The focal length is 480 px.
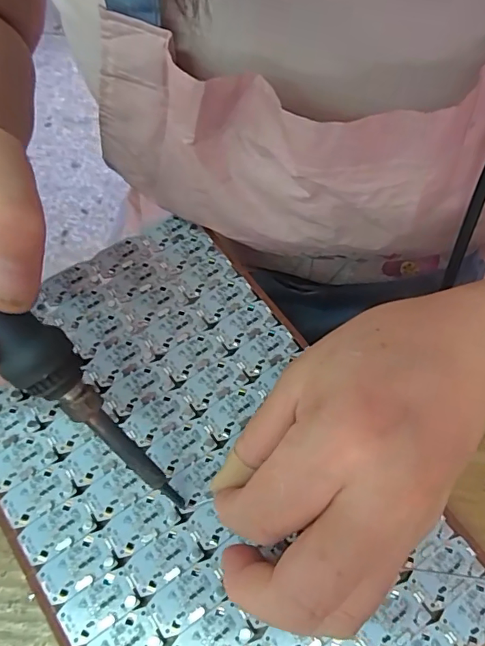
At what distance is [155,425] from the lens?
0.718 feet

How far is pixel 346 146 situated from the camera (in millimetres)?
179

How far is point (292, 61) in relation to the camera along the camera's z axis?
0.19 meters

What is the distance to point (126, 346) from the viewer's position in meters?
0.24

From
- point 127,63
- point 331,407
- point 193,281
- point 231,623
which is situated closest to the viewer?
point 331,407

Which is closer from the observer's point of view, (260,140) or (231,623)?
(231,623)

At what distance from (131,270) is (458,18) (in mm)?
177

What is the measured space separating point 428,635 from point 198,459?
0.12m

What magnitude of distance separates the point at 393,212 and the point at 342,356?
8.1cm

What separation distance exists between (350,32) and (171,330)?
14.3cm

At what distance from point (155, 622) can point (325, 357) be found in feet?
0.40

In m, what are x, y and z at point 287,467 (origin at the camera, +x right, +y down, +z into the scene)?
(0.014, 0.044, 0.138)

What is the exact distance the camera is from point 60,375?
0.524 feet

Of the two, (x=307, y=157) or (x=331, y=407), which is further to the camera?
(x=307, y=157)

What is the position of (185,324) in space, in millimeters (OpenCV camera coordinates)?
(-27, 3, 247)

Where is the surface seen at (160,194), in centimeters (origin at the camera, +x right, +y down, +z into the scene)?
(-4.1, -6.3, 26.4)

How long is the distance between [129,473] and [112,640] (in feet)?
0.21

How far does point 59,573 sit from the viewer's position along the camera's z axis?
18.8 centimetres

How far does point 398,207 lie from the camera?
20.1cm

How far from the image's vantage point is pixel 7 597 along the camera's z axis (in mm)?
190

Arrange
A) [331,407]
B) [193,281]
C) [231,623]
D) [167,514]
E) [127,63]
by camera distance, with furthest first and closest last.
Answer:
[193,281]
[127,63]
[167,514]
[231,623]
[331,407]

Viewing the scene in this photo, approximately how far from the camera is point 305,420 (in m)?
0.14
